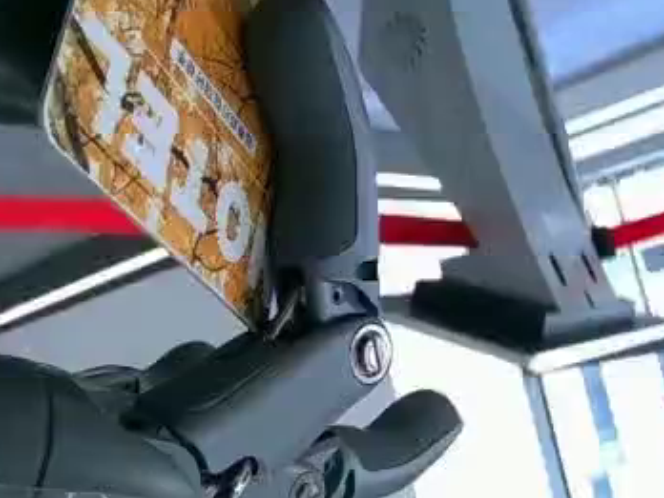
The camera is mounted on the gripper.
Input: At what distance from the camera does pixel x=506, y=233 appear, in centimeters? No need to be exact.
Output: 117 cm.
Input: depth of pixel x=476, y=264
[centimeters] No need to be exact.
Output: 121 cm.
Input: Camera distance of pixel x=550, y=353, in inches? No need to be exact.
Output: 41 in.
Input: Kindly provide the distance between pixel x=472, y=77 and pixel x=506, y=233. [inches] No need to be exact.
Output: 9 in.
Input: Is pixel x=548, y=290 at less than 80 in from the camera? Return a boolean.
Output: True
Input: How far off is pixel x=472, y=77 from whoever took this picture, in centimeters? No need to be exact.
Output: 121 cm.
